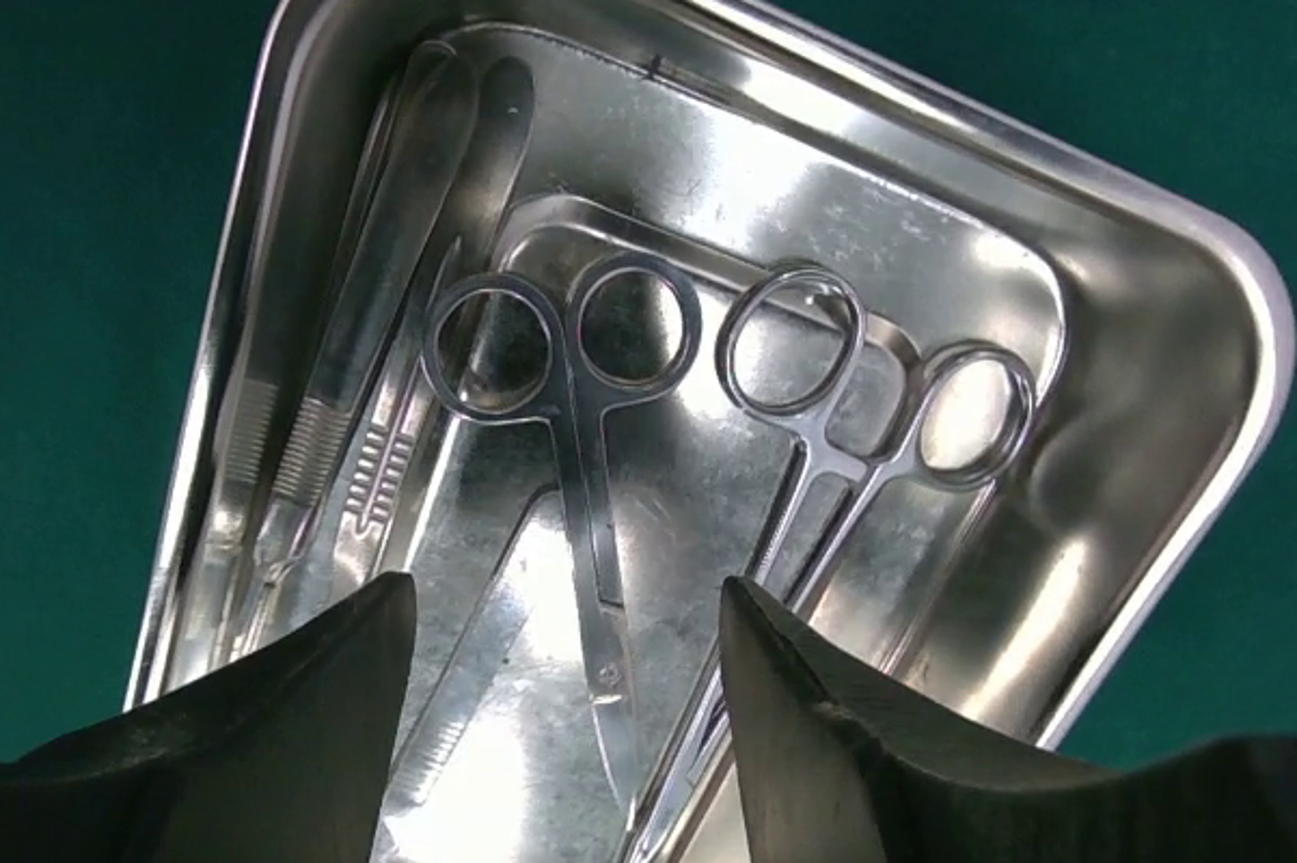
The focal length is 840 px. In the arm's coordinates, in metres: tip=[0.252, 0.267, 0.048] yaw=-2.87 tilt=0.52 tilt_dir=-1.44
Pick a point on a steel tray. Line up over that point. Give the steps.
Steel tray: pixel (719, 139)
Going straight down, the gripper lands at: (558, 537)
Offset right in the picture ≈ 0.030 m
Offset up in the picture ≈ 0.078 m
Picture right, in the arm's axes = (cos(yaw), sin(yaw)) = (cos(-2.87), sin(-2.87)) = (-0.963, -0.268)
Picture up, in the arm's axes = (-sin(yaw), cos(yaw)) = (0.268, -0.963)
Move = offset right × picture right + offset up × picture up = 0.030 × (-0.963, -0.268) + 0.078 × (0.268, -0.963) = (-0.008, -0.083) m
Goal = tip + move = (0.252, 0.267) + (-0.008, -0.083) = (0.244, 0.184) m
Length of the move = √((-0.008)² + (-0.083)²) = 0.083 m
Lined up already (within 0.02 m)? 0.083 ≥ 0.02, so no
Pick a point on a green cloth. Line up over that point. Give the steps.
Green cloth: pixel (80, 102)
Going straight down, the gripper lands at: (558, 537)
Offset right in the picture ≈ -0.079 m
Offset up in the picture ≈ 0.083 m
Picture right, in the arm's axes = (cos(yaw), sin(yaw)) = (cos(-2.87), sin(-2.87)) = (-0.963, -0.268)
Picture up, in the arm's axes = (-sin(yaw), cos(yaw)) = (0.268, -0.963)
Move = offset right × picture right + offset up × picture up = -0.079 × (-0.963, -0.268) + 0.083 × (0.268, -0.963) = (0.098, -0.059) m
Goal = tip + move = (0.252, 0.267) + (0.098, -0.059) = (0.350, 0.208) m
Length of the move = √(0.098² + (-0.059)²) = 0.114 m
Lined up already (within 0.02 m)? 0.114 ≥ 0.02, so no
